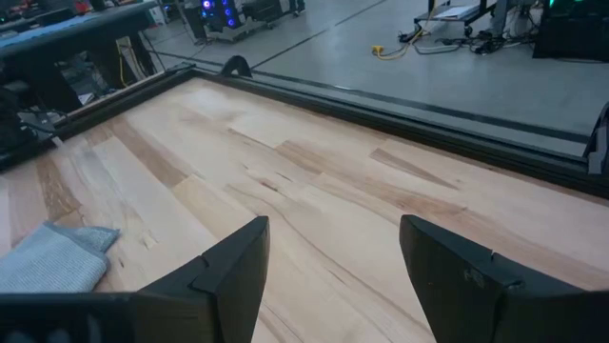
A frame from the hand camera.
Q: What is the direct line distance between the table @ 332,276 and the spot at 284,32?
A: 448.4 centimetres
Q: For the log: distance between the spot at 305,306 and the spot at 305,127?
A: 26.2 centimetres
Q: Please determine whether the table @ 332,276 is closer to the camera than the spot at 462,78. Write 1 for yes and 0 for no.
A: 1
